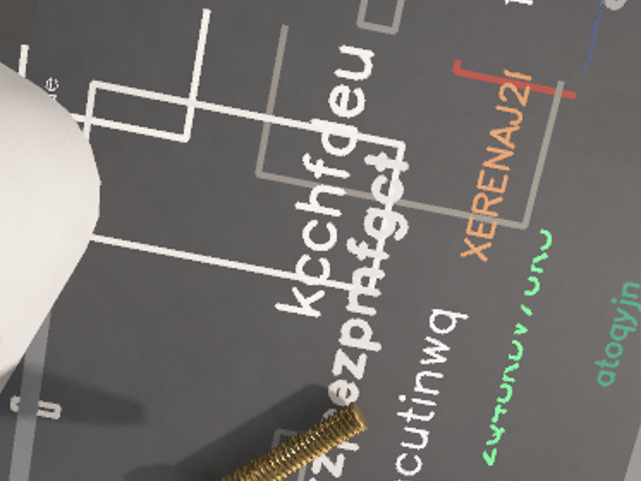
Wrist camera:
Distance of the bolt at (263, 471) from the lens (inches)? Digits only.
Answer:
6.8
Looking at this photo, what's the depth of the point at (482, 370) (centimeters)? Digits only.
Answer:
17.8
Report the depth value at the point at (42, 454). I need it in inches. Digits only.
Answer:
7.1
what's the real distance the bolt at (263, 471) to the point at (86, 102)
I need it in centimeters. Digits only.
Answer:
9.9
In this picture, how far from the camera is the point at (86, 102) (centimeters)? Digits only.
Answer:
16.6
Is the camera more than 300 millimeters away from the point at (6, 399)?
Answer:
No
